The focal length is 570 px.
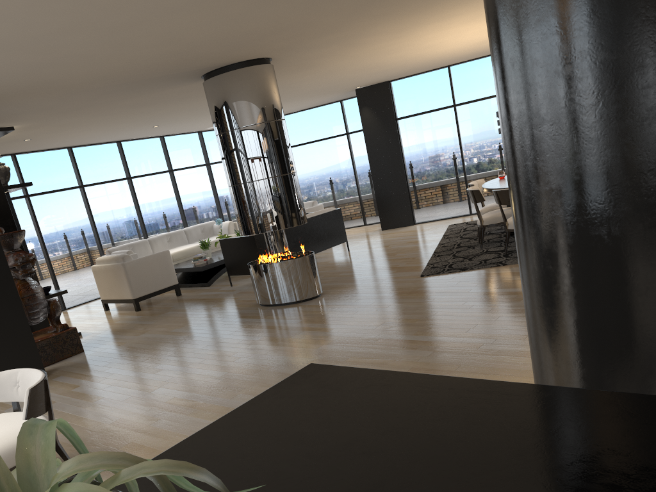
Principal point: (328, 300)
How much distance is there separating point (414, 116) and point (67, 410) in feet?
27.0

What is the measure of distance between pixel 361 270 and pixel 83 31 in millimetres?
4668

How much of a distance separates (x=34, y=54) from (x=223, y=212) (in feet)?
27.7

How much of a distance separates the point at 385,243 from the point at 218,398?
5950 millimetres

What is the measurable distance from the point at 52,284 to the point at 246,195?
5219 mm

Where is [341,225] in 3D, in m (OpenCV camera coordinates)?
(0.22, -1.26, 9.51)

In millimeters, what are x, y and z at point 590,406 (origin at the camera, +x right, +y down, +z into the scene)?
(400, 162, 863)

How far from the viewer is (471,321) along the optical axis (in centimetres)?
472

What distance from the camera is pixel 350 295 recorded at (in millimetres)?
6565

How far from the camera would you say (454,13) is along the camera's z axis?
5.99 m

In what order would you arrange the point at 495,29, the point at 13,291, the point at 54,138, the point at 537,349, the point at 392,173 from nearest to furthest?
1. the point at 495,29
2. the point at 537,349
3. the point at 13,291
4. the point at 54,138
5. the point at 392,173

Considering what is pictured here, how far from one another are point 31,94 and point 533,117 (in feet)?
17.5

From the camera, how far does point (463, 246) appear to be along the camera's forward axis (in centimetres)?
789

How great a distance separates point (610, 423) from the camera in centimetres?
80

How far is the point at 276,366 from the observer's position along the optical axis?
15.3 feet

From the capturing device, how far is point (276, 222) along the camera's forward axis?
6.46m

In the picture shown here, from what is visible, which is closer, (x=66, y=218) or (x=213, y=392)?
(x=213, y=392)

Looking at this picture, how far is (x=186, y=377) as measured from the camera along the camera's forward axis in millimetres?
4892

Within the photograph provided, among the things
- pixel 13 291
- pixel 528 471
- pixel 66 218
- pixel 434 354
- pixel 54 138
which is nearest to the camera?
pixel 528 471

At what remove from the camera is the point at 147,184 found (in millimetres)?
11253

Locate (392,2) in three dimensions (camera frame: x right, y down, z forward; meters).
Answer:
(0.57, -2.62, 4.97)

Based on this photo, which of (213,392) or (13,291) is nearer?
(213,392)

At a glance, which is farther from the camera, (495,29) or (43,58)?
(43,58)
